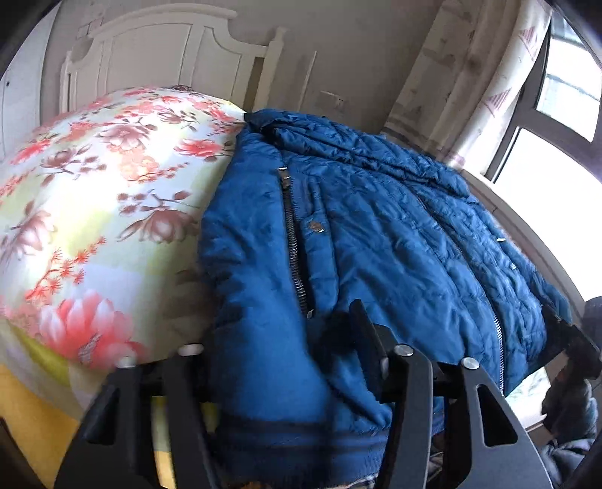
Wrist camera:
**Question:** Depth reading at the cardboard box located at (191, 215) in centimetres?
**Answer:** not in this picture

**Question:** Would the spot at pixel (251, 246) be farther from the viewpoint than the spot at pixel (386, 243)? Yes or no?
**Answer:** no

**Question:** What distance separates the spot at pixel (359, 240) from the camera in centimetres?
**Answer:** about 17.6 cm

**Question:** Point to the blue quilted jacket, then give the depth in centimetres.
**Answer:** (376, 233), 18.9 cm

